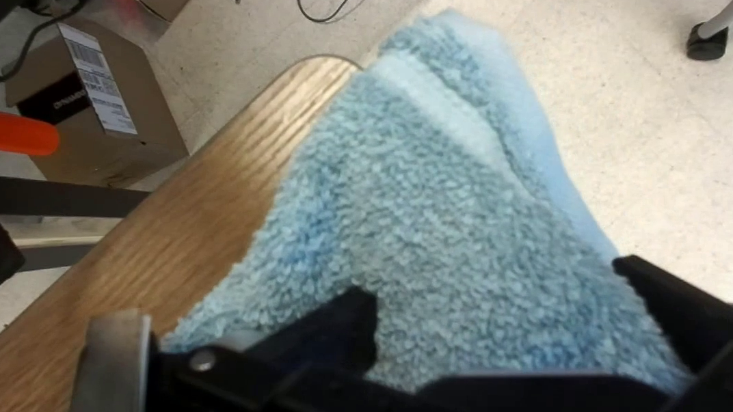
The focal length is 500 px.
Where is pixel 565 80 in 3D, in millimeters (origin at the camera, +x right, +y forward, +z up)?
(326, 805, 205)

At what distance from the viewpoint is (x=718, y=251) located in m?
0.770

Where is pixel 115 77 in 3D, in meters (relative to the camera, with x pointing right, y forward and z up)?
(-0.383, 0.789, 0.197)

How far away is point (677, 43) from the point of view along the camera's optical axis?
784mm

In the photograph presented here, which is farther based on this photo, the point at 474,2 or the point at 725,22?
the point at 474,2

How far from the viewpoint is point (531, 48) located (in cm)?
81.3

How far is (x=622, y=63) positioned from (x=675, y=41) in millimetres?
90

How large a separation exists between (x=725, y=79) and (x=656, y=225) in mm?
258

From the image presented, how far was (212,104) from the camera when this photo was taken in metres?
0.885

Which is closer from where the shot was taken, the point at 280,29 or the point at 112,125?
the point at 112,125

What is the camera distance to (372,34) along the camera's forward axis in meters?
0.849

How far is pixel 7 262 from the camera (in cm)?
22.6

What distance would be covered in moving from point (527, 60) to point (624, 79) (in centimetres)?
15.8

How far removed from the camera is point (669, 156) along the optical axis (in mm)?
783

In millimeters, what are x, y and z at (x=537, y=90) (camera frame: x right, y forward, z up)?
(281, 811, 190)

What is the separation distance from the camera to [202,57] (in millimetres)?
890

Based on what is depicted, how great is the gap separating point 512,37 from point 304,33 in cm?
35.0

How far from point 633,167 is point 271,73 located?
0.622 meters

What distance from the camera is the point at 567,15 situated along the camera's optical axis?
0.807m

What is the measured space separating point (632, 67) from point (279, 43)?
58.8 centimetres

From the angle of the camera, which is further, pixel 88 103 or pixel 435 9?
pixel 435 9
